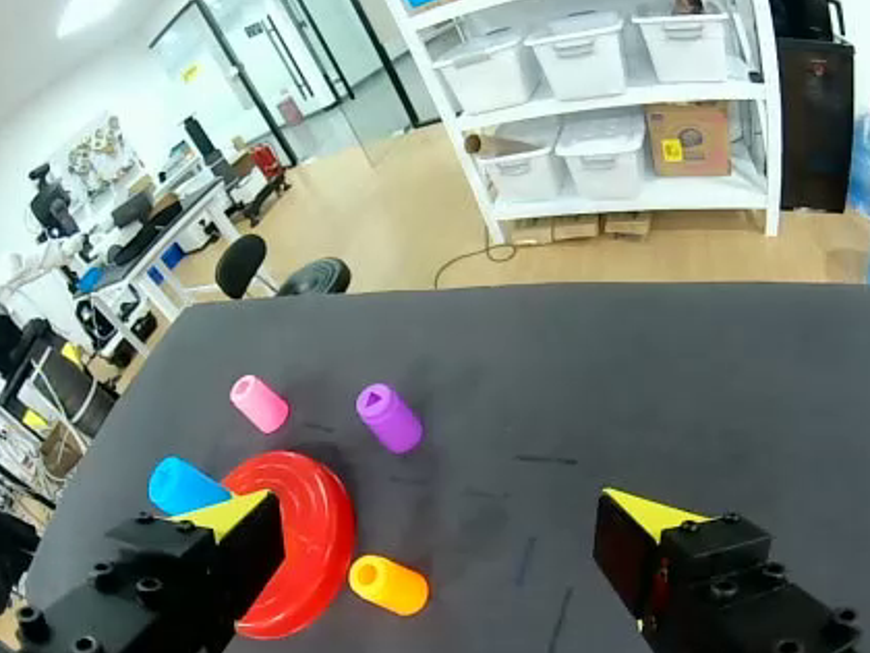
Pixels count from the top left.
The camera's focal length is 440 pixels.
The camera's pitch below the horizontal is 38°.
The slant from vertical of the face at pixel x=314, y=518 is 88°.
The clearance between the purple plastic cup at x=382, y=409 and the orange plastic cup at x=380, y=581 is 106 millimeters.
